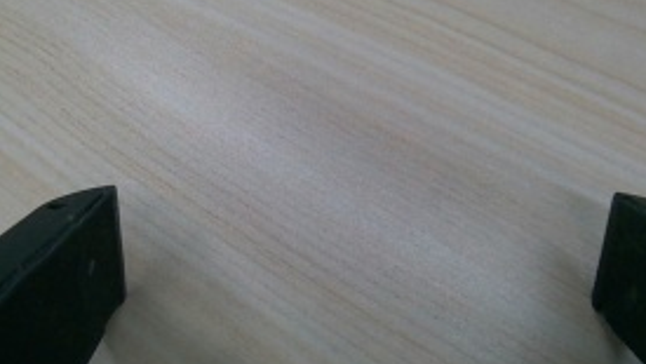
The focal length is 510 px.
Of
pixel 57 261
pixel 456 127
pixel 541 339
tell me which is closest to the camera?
pixel 57 261

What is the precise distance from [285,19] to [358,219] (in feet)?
0.19

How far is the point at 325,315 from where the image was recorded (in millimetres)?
97

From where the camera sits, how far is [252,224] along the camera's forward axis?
10.4 cm

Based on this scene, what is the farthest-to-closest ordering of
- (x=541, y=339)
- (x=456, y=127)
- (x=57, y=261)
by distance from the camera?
1. (x=456, y=127)
2. (x=541, y=339)
3. (x=57, y=261)

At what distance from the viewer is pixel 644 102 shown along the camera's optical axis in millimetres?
120

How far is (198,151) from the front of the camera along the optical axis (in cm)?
11.2

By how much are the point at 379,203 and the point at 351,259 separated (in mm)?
14

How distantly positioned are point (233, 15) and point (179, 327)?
0.08m

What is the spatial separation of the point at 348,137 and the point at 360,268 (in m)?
0.03

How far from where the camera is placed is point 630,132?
116 millimetres

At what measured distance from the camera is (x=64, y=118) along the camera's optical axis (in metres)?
0.11

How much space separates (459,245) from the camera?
0.10 metres

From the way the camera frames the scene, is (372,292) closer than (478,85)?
Yes

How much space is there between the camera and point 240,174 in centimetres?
10.9

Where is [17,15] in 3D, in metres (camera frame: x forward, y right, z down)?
(0.128, -0.079, -0.043)

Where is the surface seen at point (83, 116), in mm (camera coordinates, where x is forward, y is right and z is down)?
(115, -55, -15)

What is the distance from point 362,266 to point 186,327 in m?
0.04

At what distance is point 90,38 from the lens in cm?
12.5

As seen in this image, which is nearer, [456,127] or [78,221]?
[78,221]

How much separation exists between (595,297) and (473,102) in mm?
48

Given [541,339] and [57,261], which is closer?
[57,261]

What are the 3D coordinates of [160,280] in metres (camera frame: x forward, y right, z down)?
(0.099, -0.032, 0.019)
